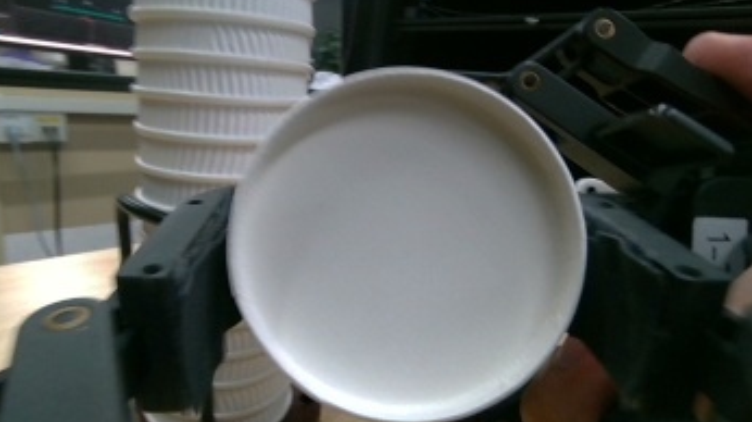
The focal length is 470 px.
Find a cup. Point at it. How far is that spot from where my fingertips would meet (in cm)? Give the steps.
Where the fingertips would meet: at (385, 245), depth ≈ 11.4 cm
Cup: at (407, 242), depth ≈ 8.8 cm
Ahead = object depth − fingertip depth = 8.8 − 11.4 = -2.6 cm
Right of the fingertips ≈ 0.2 cm
Down from the fingertips ≈ -0.2 cm
Straight-line distance = √(ahead² + right² + down²) = √((-2.6)² + 0.2² + (-0.2)²) = 2.6 cm
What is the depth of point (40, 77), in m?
0.95
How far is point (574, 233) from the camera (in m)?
0.08
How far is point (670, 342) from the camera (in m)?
0.07
